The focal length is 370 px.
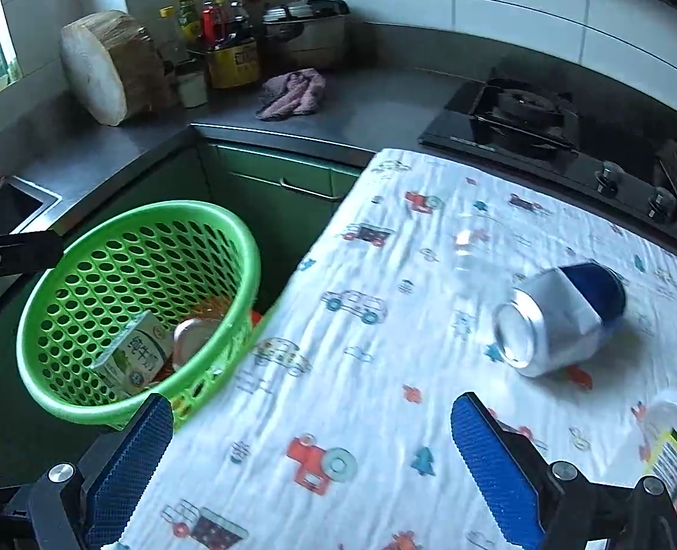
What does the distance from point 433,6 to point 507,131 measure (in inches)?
17.51

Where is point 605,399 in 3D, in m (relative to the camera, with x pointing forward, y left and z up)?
(0.217, -0.211, -0.092)

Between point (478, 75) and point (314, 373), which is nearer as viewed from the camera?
point (314, 373)

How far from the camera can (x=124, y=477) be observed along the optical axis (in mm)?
68

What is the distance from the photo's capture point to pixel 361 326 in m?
0.278

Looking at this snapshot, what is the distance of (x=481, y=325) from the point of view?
273mm

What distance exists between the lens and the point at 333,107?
2.092 ft

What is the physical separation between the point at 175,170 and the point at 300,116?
0.880 feet

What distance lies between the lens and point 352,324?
0.281 meters

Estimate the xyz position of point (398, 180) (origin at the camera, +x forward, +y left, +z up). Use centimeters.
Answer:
(41.4, -7.1, 11.0)

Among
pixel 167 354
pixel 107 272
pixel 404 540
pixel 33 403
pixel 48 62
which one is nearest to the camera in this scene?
pixel 404 540

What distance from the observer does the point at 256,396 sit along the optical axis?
9.43 inches

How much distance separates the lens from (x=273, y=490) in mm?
193

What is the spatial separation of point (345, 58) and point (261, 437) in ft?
3.033

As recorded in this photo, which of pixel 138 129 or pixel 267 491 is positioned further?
pixel 138 129

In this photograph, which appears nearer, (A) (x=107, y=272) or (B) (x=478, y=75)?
(A) (x=107, y=272)

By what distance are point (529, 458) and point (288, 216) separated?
65.8 cm

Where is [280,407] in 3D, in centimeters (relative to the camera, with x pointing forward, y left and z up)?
(23.4, 3.9, -8.9)

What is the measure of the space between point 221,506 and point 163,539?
0.047m

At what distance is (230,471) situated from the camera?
0.201 meters

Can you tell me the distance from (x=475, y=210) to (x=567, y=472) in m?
0.345

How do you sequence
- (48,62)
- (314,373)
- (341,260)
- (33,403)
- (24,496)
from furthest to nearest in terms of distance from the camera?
(48,62) > (33,403) > (341,260) > (314,373) > (24,496)

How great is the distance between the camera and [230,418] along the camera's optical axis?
0.746ft
